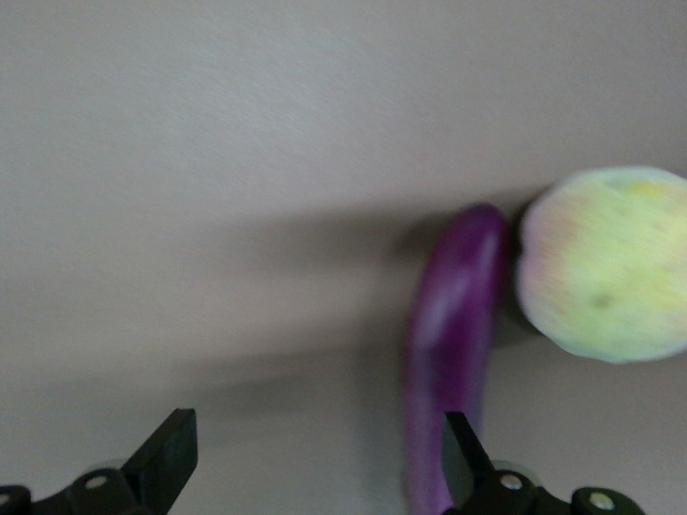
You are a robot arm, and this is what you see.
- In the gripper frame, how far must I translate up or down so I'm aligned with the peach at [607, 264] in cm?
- 6.2 centimeters up.
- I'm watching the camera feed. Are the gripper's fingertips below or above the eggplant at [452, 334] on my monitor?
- Below.
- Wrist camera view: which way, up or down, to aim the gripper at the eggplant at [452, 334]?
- Up.
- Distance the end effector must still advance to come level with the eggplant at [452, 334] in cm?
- 2.2 centimeters.
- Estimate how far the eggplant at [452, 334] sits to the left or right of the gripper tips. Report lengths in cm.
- 5.7 centimeters to the right.
